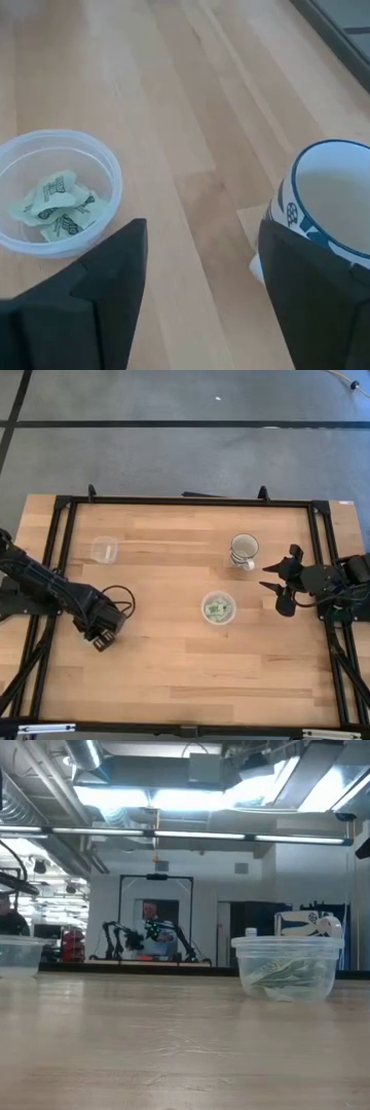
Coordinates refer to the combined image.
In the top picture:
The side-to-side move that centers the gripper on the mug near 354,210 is 4.8 inches right.
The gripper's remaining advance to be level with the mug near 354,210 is 4.8 inches.
